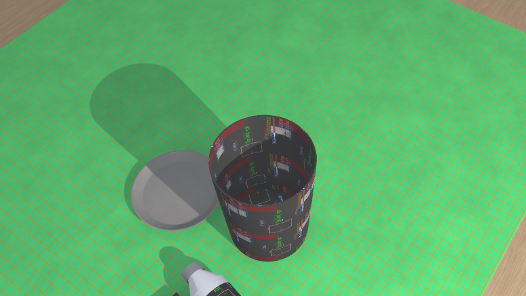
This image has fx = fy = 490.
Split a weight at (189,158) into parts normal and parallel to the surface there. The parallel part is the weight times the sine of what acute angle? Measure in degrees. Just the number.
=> 33
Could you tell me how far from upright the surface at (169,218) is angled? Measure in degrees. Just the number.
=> 90
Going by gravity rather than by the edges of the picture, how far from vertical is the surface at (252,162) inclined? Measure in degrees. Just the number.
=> 2
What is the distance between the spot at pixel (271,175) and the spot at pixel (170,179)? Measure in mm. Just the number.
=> 172
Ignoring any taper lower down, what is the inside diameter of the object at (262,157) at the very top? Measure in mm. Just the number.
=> 130
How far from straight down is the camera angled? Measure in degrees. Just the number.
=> 34
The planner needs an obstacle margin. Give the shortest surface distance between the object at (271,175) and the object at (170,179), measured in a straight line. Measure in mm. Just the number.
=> 21
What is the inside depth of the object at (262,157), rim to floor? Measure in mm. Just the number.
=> 184
